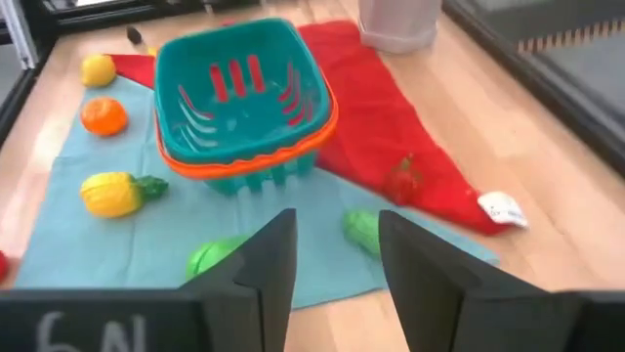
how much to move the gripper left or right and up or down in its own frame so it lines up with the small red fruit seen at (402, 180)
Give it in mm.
Right 82 mm; down 64 mm.

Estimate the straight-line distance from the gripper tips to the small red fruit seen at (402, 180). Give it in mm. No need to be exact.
230 mm.

